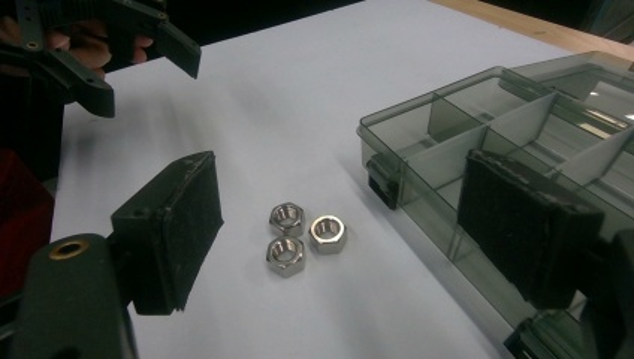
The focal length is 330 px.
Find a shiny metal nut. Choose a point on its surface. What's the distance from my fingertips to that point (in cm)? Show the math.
Where the fingertips would meet: pixel (341, 204), depth ≈ 11.2 cm
Shiny metal nut: pixel (284, 220), depth ≈ 21.4 cm
Ahead = object depth - fingertip depth = 21.4 - 11.2 = 10.2 cm
Right of the fingertips ≈ -2.9 cm
Down from the fingertips ≈ 1.8 cm
Straight-line distance = √(ahead² + right² + down²) = √(10.2² + (-2.9)² + 1.8²) = 10.8 cm
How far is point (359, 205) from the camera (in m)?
0.221
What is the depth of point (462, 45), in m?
0.372
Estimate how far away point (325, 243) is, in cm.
19.0
